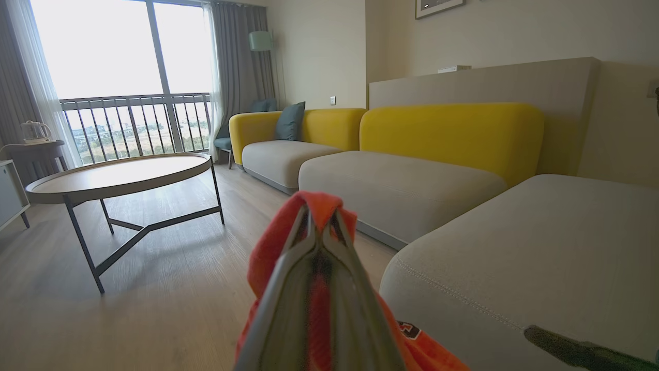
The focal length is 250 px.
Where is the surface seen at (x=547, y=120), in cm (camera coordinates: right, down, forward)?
(110.2, -32.7, 124.7)

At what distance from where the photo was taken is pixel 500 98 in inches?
54.93

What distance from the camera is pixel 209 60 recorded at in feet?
10.094

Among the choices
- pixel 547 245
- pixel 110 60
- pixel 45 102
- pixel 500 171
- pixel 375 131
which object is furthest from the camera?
pixel 110 60

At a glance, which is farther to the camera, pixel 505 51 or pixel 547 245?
pixel 505 51

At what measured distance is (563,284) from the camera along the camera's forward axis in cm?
44.9

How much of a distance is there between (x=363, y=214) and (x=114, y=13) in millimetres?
3358

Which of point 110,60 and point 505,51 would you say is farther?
point 110,60

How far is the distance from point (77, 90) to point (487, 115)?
3.688m

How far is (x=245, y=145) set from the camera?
8.912 feet

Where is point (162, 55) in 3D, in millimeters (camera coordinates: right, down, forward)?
(-1964, -1534, 2851)

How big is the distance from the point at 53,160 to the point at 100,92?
92.8 centimetres

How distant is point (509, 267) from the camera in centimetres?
50.2

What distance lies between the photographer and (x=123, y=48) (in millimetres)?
2614

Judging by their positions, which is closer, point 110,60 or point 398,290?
point 398,290

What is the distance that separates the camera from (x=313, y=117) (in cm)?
243.6

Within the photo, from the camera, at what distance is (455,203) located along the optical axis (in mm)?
945

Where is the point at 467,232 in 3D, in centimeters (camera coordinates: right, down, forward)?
(34.8, 11.8, 64.4)

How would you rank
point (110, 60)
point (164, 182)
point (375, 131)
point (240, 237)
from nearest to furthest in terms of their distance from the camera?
point (164, 182) < point (240, 237) < point (375, 131) < point (110, 60)

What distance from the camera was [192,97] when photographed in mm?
3157

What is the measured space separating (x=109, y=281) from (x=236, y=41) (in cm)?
302.1

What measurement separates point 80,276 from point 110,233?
1.437ft

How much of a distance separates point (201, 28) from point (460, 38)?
2.970m
